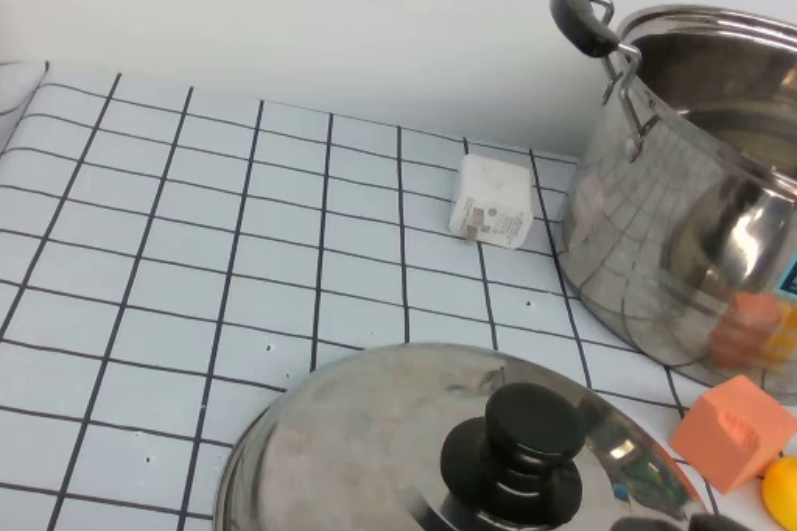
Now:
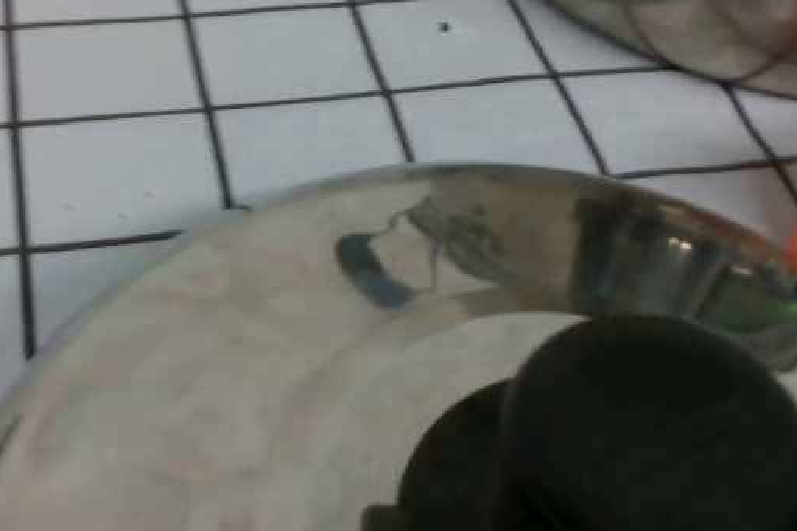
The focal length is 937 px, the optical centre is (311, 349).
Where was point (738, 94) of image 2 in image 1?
[671, 373]
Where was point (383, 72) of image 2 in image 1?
[492, 314]
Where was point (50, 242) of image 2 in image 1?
[326, 339]
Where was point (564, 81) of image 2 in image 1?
[582, 343]
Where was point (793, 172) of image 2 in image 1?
[686, 414]
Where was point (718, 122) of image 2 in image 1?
[657, 382]
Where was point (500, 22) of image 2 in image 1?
[557, 309]
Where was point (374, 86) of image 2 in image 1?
[487, 319]
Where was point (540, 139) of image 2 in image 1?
[562, 364]
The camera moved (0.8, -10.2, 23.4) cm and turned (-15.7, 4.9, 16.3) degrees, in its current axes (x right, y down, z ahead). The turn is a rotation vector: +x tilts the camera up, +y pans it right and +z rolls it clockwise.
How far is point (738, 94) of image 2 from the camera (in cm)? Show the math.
Same point in image 1: (671, 373)
Lens distortion: small
Without the rotation = (671, 373) rotated by (15.7, -4.9, -16.3) degrees = (552, 23)
Disparity in x = 552 - 738 = -186 px
Pixels from centre = 552 - 311 = 241 px
Depth = (focal length * move right - pixels from centre * move ahead) / disparity = (937 * 0.8 - 241 * 23.4) / (-186) = (749.6 - 5639.4) / (-186) = -4889.8 / (-186) = 26.3 cm
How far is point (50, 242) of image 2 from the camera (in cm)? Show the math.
Same point in image 1: (326, 339)
Lens distortion: small
Without the rotation = (326, 339) rotated by (15.7, -4.9, -16.3) degrees = (204, 86)
Disparity in y = 86 - 242 = -156 px
Pixels from centre = 86 - 349 = -263 px
Depth = (focal length * move down - pixels from centre * move ahead) / disparity = (937 * (-10.2) - (-263) * 23.4) / (-156) = (-9557.4 - (-6154.2)) / (-156) = -3403.2 / (-156) = 21.8 cm
